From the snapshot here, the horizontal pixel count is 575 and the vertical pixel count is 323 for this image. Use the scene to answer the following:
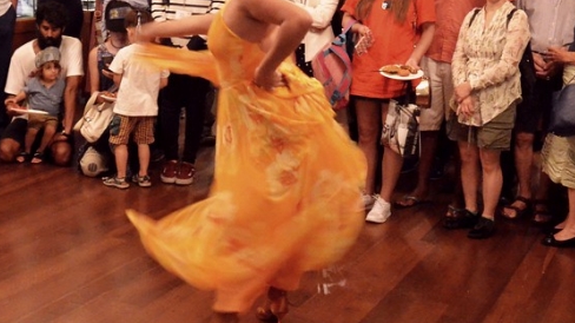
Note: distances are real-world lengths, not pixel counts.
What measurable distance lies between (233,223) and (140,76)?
234cm

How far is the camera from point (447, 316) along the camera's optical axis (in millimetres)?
3857

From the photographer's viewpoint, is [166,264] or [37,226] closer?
[166,264]

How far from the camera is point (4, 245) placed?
14.7 ft

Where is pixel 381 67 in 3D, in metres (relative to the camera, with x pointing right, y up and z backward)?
(0.51, 0.51, -4.94)

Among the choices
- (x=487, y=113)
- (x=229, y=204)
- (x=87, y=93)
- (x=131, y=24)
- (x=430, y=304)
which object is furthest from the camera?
(x=87, y=93)

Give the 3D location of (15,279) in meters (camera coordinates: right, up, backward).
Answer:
(-1.19, -0.52, -4.07)

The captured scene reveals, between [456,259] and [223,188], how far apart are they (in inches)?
64.0

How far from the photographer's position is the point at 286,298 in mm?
3706

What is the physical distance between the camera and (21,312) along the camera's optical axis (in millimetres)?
3740

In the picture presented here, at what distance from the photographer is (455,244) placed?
4746mm

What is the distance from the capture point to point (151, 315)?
148 inches

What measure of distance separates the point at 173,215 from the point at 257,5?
3.08 ft

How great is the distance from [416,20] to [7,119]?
9.81 feet

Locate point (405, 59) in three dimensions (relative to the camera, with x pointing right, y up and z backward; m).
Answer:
(0.64, 0.55, -4.97)

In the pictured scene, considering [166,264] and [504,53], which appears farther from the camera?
[504,53]

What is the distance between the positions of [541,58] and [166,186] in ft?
7.60

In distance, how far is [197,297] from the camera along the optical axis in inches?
156

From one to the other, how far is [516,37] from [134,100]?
7.39 ft

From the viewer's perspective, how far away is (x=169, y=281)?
13.6ft

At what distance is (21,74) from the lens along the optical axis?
19.8ft

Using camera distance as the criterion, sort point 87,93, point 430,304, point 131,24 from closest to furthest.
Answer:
point 430,304, point 131,24, point 87,93

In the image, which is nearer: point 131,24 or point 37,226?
point 37,226
